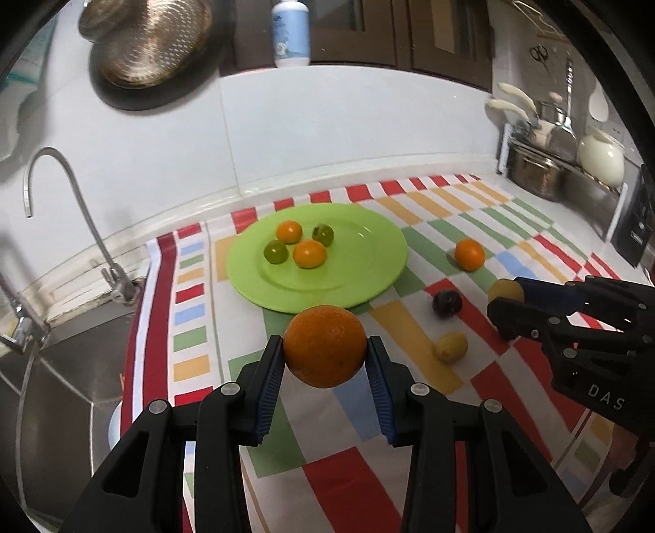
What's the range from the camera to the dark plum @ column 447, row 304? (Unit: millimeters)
Relative to the camera, the dark plum @ column 447, row 304 sits at a depth of 213 millimeters.

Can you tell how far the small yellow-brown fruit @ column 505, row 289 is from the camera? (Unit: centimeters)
Looking through the camera, the small yellow-brown fruit @ column 505, row 289 is about 13.1 centimeters away.

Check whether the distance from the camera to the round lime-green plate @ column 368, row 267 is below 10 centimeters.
Nope.

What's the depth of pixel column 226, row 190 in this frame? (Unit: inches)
The distance from the camera to pixel column 226, row 190 is 14.7 inches.

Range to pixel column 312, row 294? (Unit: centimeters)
The depth of pixel column 312, row 294 is 25.0 centimeters.

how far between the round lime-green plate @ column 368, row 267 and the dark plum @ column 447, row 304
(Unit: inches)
Taking depth into account, the round lime-green plate @ column 368, row 267 and the dark plum @ column 447, row 304 are 3.9 inches apart.

